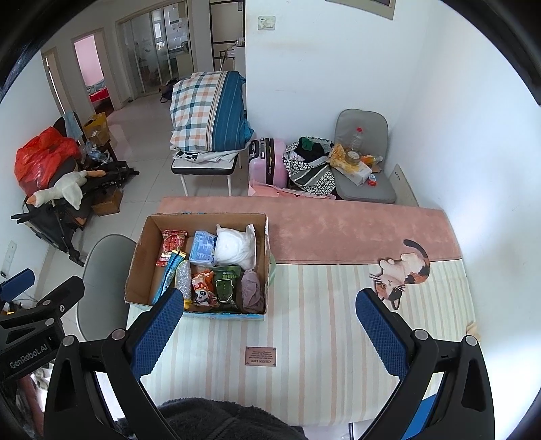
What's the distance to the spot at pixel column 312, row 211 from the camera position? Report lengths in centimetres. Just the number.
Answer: 66.6
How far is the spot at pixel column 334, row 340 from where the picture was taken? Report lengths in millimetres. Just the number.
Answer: 452
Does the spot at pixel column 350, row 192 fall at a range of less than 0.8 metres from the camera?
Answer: no
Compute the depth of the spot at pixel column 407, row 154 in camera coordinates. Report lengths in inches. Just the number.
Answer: 38.7
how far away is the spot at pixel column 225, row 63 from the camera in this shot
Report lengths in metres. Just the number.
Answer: 2.086
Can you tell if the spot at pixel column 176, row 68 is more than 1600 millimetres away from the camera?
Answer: yes
